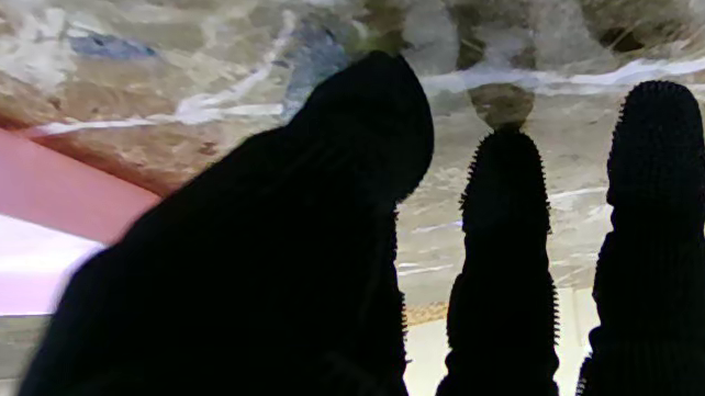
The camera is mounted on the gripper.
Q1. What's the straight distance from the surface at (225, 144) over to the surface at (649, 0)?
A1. 4.2 inches

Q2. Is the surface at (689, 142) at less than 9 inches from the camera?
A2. yep

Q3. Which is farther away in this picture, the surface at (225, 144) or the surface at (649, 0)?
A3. the surface at (225, 144)

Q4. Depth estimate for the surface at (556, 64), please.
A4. 4.6 inches

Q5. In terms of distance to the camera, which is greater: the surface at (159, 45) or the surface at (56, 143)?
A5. the surface at (56, 143)

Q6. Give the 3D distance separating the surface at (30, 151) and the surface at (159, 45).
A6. 2.0 inches

